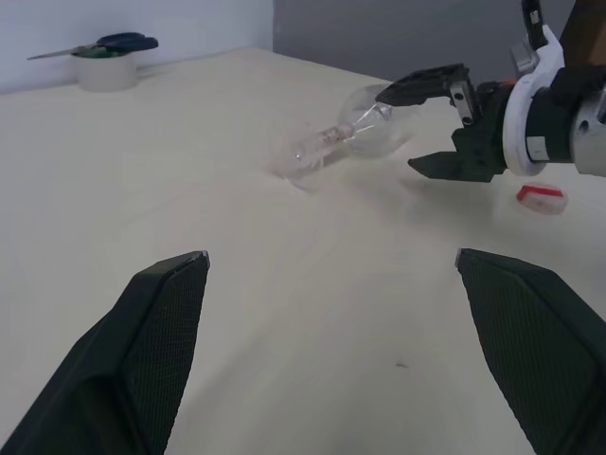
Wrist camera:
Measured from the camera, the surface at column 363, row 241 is 29 centimeters away.
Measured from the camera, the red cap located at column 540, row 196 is 34 centimeters away.
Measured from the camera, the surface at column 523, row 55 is 26 centimeters away.
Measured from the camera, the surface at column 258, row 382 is 19 centimeters away.
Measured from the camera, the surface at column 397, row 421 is 18 centimeters away.
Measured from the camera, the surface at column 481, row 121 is 25 centimeters away.
